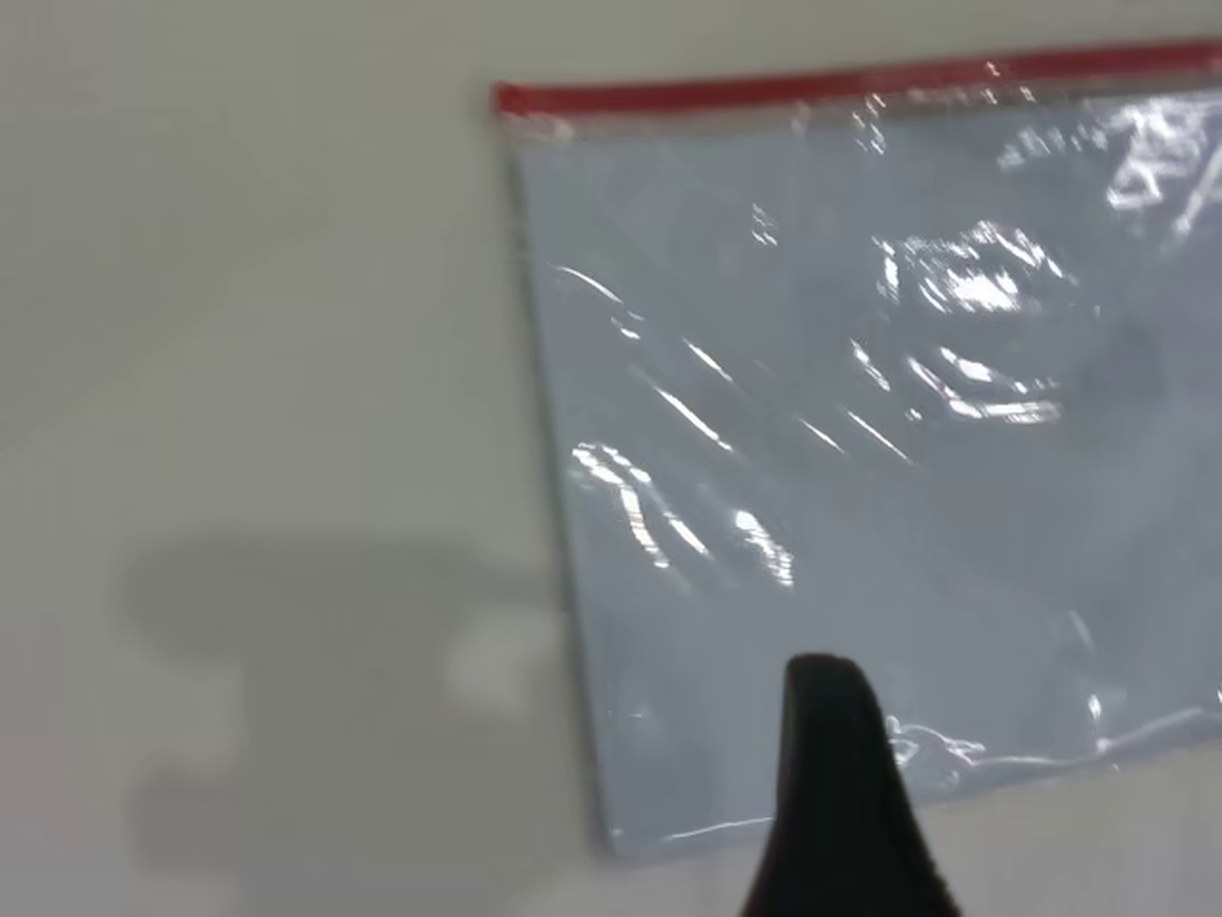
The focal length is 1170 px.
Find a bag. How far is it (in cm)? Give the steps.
Position in the image: (862, 478)
Edge pixels: (857, 69), (902, 769)
Size in the image = √((902 − 857)² + (769 − 69)²) = 701 px
Physical size ≈ 23.0 cm
Distance = focal length × physical size ÷ size in the image = 1170 × 23.0 ÷ 701 = 38.4 cm
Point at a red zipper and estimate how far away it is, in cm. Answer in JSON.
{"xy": [820, 86], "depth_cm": 39.2}
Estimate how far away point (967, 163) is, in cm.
40.4
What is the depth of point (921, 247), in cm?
39.4
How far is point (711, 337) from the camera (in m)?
0.37
